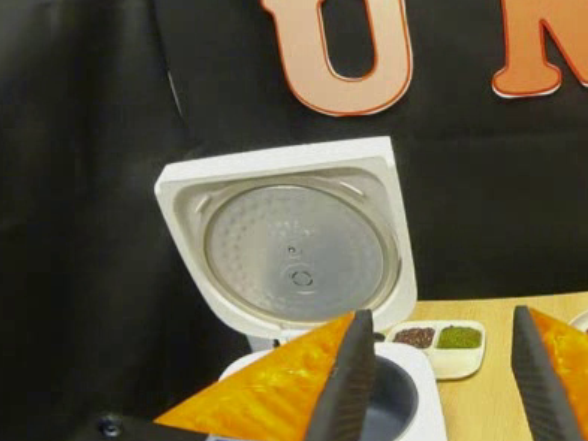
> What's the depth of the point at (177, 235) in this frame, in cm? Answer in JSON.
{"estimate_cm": 49.5}
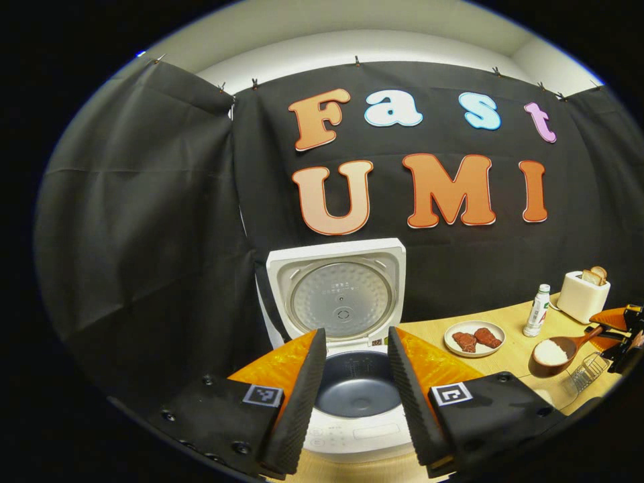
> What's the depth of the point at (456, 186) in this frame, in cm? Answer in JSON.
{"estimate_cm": 63.9}
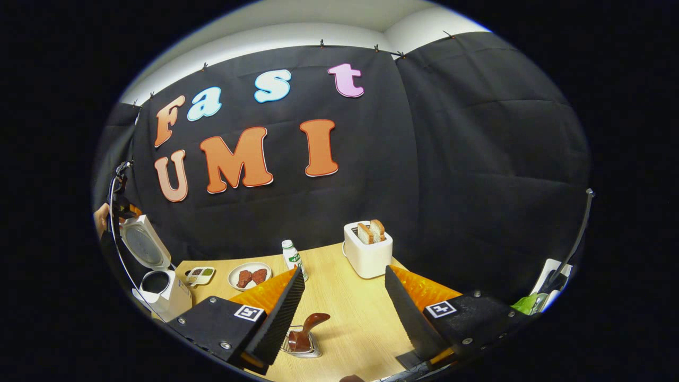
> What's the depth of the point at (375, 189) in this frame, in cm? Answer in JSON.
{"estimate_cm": 89.6}
